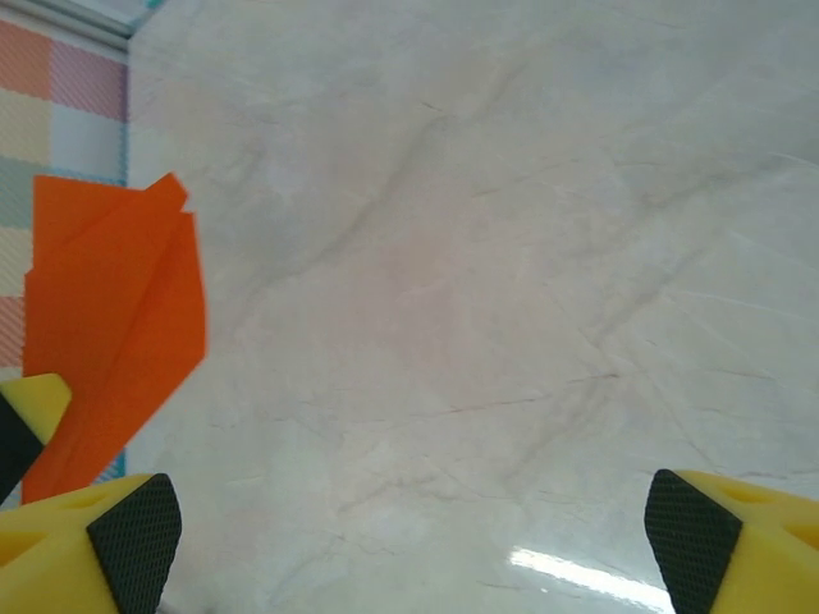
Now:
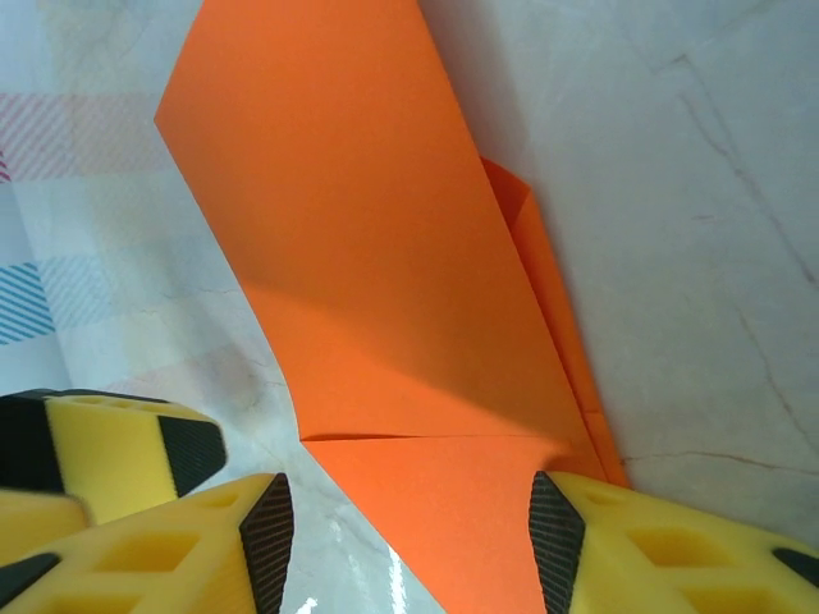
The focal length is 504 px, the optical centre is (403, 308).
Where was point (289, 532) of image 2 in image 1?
on the gripper
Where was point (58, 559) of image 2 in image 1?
on the gripper
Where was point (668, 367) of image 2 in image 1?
[556, 359]
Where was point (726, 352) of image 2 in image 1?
[568, 351]
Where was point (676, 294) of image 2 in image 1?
[554, 338]
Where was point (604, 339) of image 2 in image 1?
[538, 356]
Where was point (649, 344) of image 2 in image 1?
[550, 354]
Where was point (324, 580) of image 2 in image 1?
[412, 549]
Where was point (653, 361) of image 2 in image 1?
[552, 359]
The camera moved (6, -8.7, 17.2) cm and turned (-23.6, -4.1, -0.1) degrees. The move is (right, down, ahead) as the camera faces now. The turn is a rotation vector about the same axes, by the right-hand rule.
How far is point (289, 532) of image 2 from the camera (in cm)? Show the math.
In image 1: it moves with the camera, so can't triangulate
Depth by eye ≈ 9.4 cm
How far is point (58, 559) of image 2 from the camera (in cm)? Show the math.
In image 1: it moves with the camera, so can't triangulate
Depth by eye ≈ 6.3 cm
